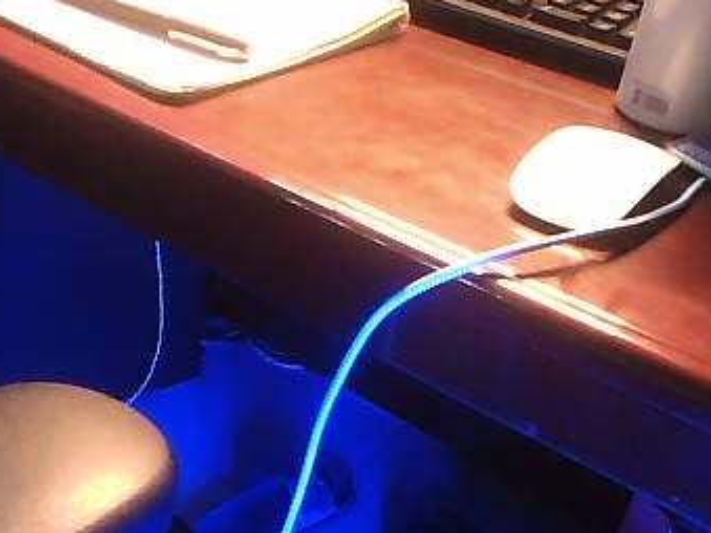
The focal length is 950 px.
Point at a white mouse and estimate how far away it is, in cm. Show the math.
Pixel: (584, 177)
Edges: (510, 177), (663, 177)
Span in the image = 663 - 510 = 153 px
Actual span: about 7.4 cm
Depth = focal length * actual span / span in the image = 950 * 7.4 / 153 = 45.9 cm
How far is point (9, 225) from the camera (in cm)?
119.6
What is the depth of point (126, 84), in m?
0.503
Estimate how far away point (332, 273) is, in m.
0.435
